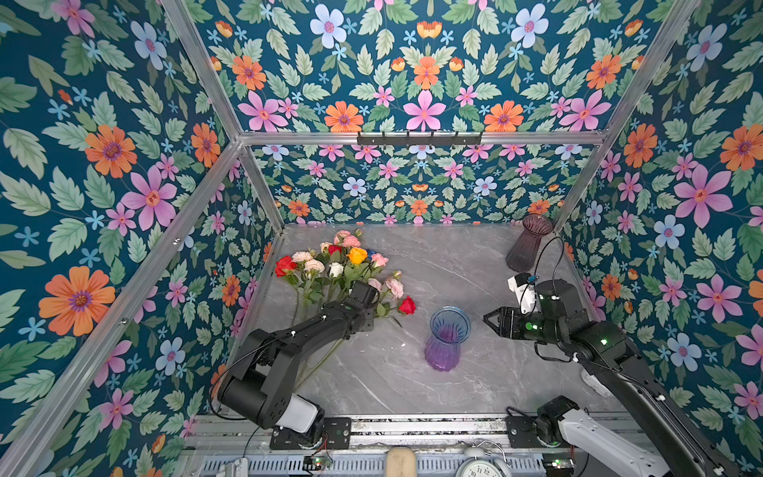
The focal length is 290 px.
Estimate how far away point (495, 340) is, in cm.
91.2
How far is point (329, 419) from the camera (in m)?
0.77
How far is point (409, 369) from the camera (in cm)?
86.3
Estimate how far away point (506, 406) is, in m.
0.79
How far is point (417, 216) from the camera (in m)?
1.23
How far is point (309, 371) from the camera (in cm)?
85.0
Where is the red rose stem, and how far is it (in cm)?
(407, 307), 94.5 cm
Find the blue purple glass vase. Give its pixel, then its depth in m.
(451, 326), 0.770 m
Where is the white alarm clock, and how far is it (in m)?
(488, 454), 0.702 m
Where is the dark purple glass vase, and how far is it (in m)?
(521, 256), 1.062 m
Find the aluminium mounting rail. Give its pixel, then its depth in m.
(472, 433), 0.760 m
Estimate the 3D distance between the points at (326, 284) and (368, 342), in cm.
26.3
